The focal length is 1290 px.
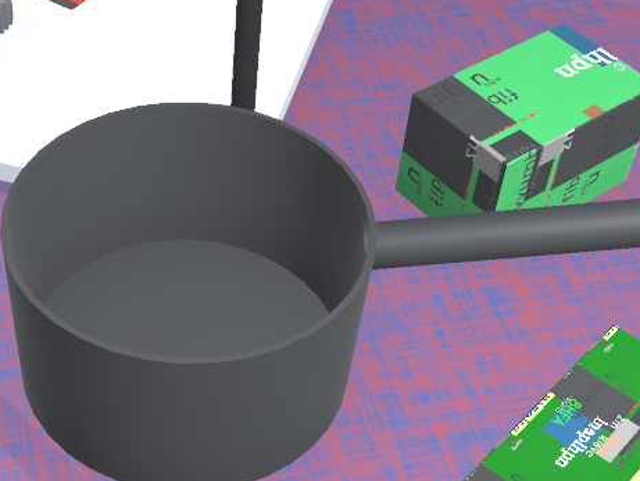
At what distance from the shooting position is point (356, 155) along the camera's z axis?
30.31 inches

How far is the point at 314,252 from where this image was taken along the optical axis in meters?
0.666

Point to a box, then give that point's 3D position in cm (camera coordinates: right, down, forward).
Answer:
(525,128), at (10.7, -5.9, 68.8)

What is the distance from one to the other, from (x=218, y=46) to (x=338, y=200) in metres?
0.222

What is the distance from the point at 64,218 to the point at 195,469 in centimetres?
15.1

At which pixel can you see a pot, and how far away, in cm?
(239,275), 68.5 cm

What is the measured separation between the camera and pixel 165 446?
56.3 centimetres

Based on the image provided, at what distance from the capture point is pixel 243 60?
622 mm

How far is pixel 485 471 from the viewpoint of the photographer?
492 millimetres

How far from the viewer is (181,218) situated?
27.14 inches

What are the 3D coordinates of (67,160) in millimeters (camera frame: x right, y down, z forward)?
(-124, -39, 623)

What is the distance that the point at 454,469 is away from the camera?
61.4cm

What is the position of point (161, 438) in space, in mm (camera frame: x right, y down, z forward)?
(-69, 86, 558)

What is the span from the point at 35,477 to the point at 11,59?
0.997 ft

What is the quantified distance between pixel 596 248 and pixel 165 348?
0.702 ft

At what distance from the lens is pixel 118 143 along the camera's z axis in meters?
0.641
